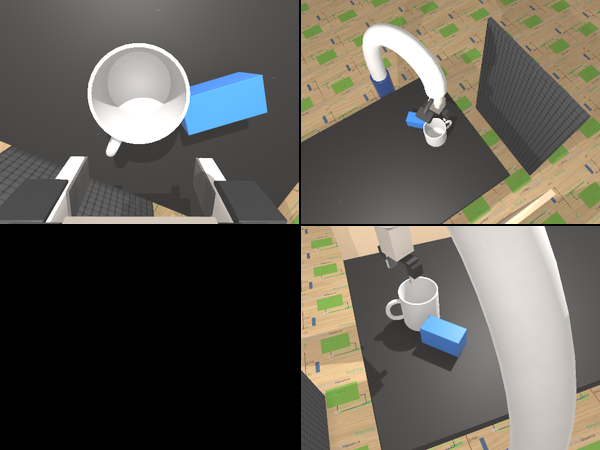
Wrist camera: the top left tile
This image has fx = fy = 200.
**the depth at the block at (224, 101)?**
21.5 cm, roughly.

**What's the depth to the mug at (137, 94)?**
The depth is 25.7 cm.

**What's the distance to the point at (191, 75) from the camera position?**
25.8 cm from the camera.

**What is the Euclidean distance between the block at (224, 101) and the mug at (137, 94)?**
Around 10.7 cm, point to point.

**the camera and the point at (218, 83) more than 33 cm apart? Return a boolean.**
false

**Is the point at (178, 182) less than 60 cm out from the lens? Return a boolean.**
true

